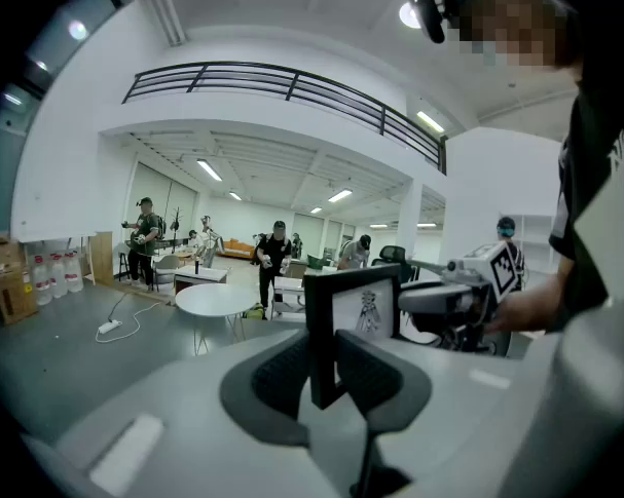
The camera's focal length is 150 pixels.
[request] Say the depth of the point at (323, 151). Round it. Tell me briefly.
[reply] 7 ft, roughly.
[request] 2 ft — is the round white table at (215, 300) closer than that to the camera? Write "none" for anything that's not in the picture.
[reply] no
